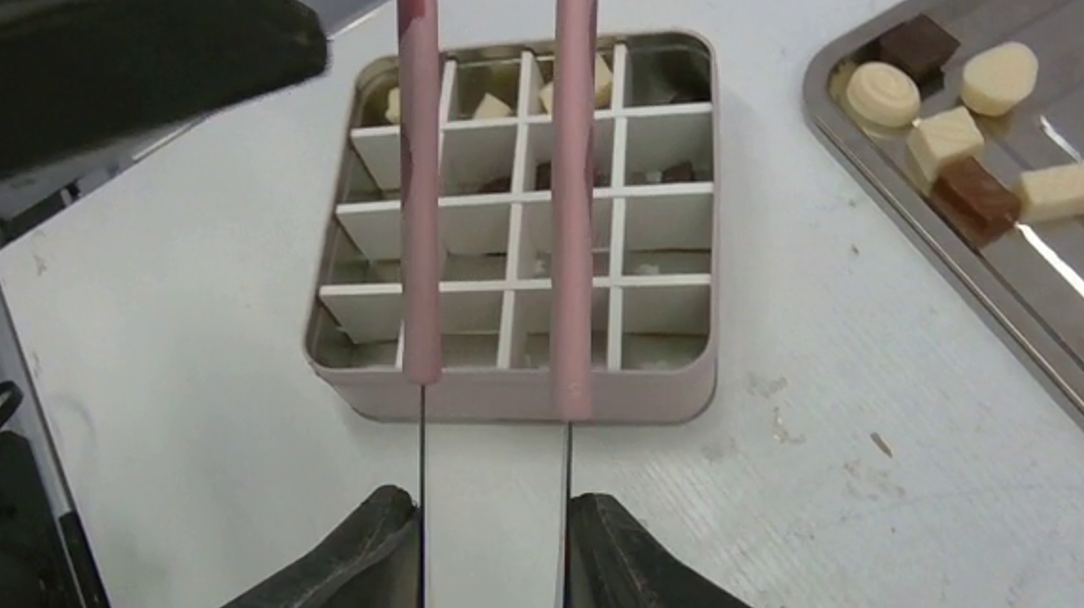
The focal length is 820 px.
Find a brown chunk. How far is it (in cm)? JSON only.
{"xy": [979, 206], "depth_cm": 37.1}
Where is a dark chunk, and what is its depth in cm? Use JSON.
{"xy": [918, 46], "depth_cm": 41.0}
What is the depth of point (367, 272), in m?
0.438
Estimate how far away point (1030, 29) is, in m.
0.413
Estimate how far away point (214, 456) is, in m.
0.423
